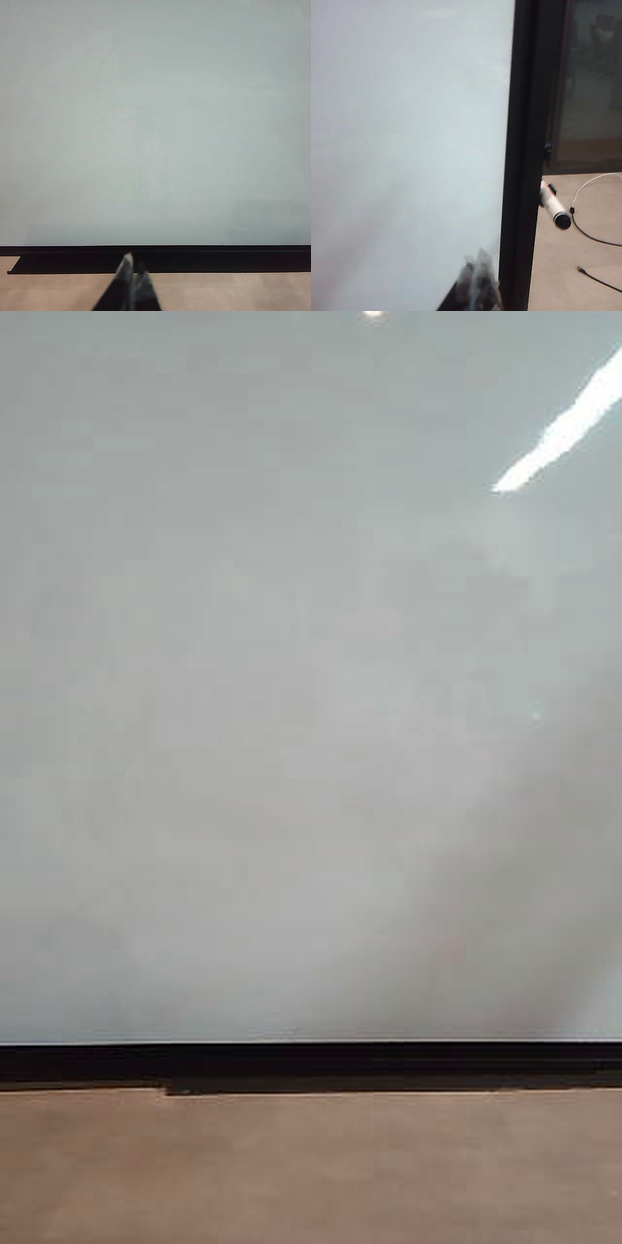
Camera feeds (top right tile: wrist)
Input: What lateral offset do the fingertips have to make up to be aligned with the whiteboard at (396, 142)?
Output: 9.2 centimetres to the left
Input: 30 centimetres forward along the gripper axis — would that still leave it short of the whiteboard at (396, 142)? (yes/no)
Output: no
